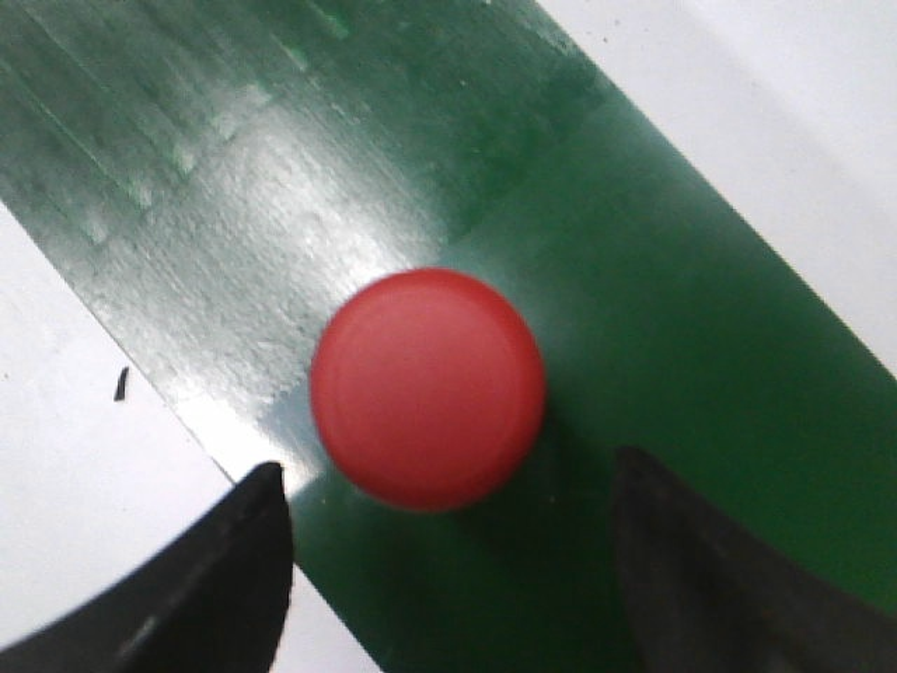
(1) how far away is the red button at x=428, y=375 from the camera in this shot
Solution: About 120 millimeters.
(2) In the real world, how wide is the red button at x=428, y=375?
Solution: About 41 millimeters.
